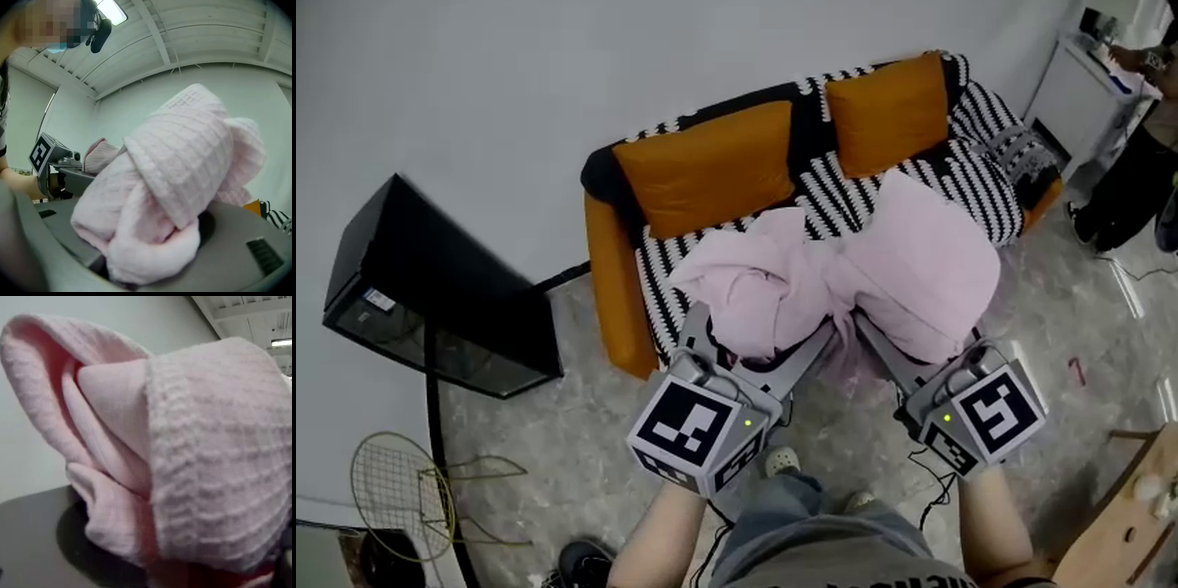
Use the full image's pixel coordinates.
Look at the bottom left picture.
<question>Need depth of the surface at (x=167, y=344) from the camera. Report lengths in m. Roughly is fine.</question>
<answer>1.31 m</answer>
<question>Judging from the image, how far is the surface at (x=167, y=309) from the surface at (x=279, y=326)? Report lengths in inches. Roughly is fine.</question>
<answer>86 in</answer>
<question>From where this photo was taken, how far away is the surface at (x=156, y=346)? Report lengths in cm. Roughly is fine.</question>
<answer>121 cm</answer>
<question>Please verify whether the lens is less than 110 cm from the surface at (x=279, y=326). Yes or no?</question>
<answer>no</answer>
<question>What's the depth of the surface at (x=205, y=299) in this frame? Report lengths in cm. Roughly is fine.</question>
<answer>141 cm</answer>
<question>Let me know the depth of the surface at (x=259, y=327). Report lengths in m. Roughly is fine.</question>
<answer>1.75 m</answer>
